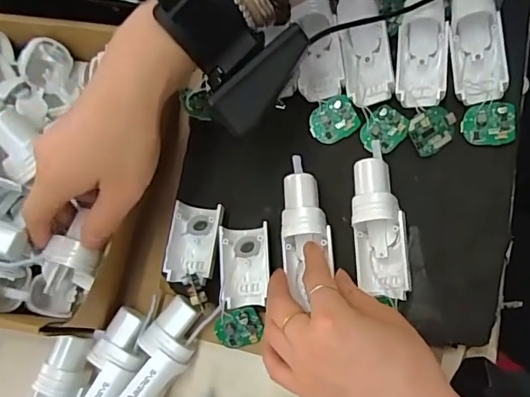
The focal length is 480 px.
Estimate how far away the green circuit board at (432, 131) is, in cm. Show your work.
Edge pixels: (432, 106), (432, 156)
Physical size ~ 3.5 cm
Apparent size = 156 - 106 = 50 px
Distance = focal length * physical size / apparent size = 480 * 3.5 / 50 = 33.6 cm
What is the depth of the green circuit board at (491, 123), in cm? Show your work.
Edge pixels: (460, 124), (517, 124)
Physical size ~ 4.0 cm
Apparent size = 517 - 460 = 57 px
Distance = focal length * physical size / apparent size = 480 * 4.0 / 57 = 33.7 cm
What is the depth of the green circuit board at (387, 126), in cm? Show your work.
Edge pixels: (399, 111), (366, 149)
Physical size ~ 3.7 cm
Apparent size = sqrt((399 - 366)**2 + (149 - 111)**2) = 50 px
Distance = focal length * physical size / apparent size = 480 * 3.7 / 50 = 35.5 cm
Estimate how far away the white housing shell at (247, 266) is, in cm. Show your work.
Edge pixels: (244, 229), (246, 307)
Physical size ~ 5.5 cm
Apparent size = sqrt((246 - 244)**2 + (307 - 229)**2) = 78 px
Distance = focal length * physical size / apparent size = 480 * 5.5 / 78 = 33.8 cm
